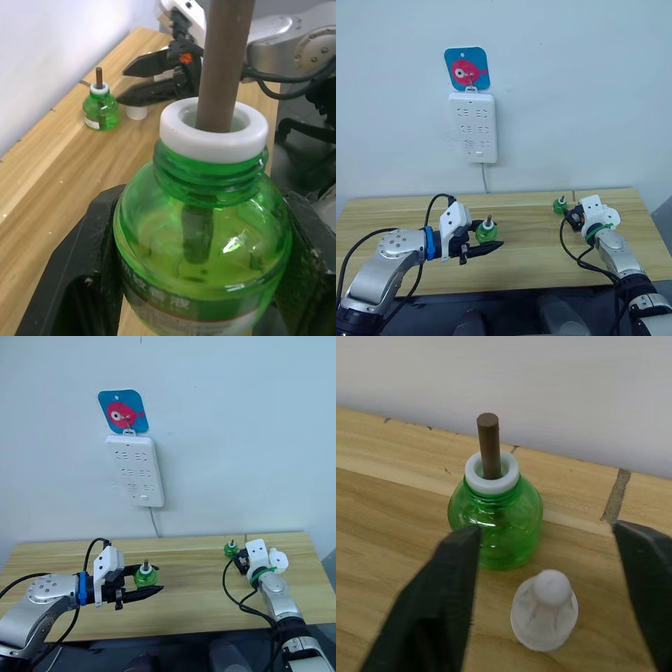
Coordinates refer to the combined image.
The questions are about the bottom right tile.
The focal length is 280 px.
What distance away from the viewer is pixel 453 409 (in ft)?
0.664

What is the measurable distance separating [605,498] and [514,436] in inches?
3.15

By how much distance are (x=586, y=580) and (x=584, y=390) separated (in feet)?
0.366

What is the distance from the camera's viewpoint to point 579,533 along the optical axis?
159 mm

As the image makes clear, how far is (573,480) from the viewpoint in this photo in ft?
0.605

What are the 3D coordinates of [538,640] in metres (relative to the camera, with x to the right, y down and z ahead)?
(0.015, 0.059, 0.118)

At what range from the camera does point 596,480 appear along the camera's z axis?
0.184 m

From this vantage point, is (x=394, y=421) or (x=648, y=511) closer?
(x=648, y=511)

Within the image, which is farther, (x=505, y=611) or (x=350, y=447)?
(x=350, y=447)

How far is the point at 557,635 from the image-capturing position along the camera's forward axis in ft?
0.383

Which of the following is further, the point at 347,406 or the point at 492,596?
the point at 347,406

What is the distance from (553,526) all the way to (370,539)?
0.105m

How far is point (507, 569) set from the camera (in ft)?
0.461

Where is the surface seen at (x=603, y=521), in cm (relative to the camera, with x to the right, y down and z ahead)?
(6.1, 1.1, 16.4)

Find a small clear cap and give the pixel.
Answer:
(543, 610)

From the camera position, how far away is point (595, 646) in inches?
4.73

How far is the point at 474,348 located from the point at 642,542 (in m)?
0.151

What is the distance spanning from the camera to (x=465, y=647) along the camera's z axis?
0.262ft
